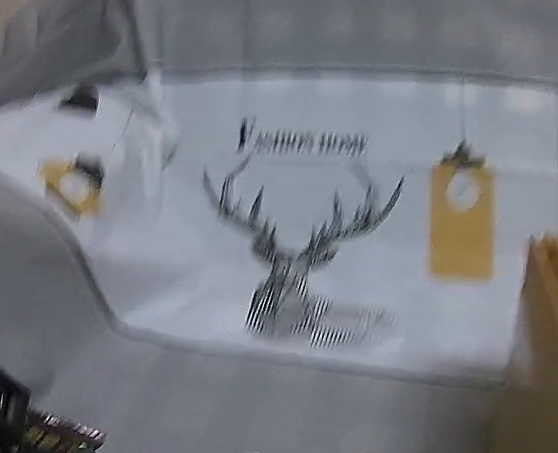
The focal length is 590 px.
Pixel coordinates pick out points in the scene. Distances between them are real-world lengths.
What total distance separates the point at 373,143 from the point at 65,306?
0.321 metres

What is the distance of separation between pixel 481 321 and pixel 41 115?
433mm

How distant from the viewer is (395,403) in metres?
0.393

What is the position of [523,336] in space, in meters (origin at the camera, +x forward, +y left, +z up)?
(0.314, -0.140, -0.056)

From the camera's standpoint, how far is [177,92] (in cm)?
60.7

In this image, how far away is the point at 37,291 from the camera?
38.5cm

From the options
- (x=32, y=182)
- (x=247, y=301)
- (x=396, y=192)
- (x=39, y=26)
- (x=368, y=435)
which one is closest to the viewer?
(x=368, y=435)

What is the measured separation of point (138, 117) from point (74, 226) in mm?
205

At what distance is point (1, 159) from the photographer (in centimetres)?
40.4

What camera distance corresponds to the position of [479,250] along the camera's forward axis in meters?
0.525

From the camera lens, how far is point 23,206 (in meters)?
0.379

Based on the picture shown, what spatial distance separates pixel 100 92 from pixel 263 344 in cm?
32.5

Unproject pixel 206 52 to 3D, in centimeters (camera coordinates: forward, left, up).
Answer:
(60.9, 7.0, 18.5)

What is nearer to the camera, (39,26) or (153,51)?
(153,51)

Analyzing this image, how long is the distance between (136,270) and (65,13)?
1.205 feet

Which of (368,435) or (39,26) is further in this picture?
(39,26)

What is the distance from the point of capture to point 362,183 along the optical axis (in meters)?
0.560

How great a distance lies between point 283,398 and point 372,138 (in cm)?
27.6

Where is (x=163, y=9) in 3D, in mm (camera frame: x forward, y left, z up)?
(611, 116, 238)

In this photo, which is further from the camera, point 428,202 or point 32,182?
point 428,202

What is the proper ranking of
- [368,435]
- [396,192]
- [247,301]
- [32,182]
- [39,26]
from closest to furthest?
[368,435], [32,182], [247,301], [396,192], [39,26]

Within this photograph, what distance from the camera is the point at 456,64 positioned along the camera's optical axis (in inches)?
21.81

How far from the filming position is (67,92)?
0.611 m
